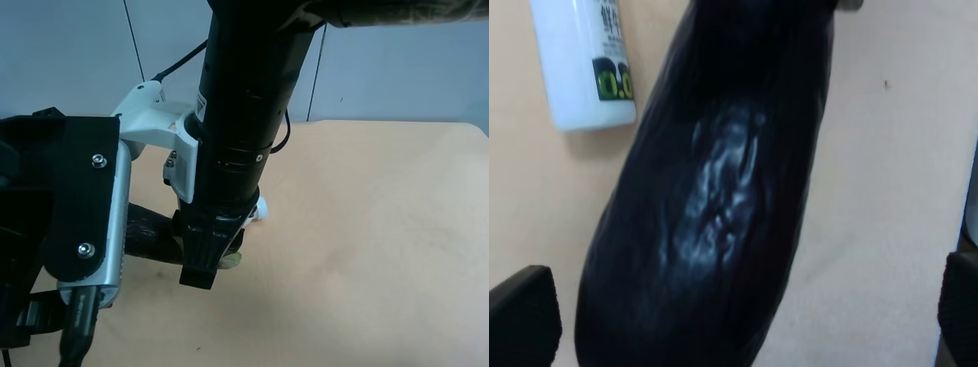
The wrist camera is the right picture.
<question>The white bottle at x=584, y=69 is the target. How far do I shift sideways and vertically to align? A rough figure will do.</question>
<answer>9 centimetres left / 2 centimetres up</answer>
<question>Distance the end effector must still advance to come level with the white bottle at x=584, y=69? A rough figure will do.</question>
<answer>19 centimetres</answer>
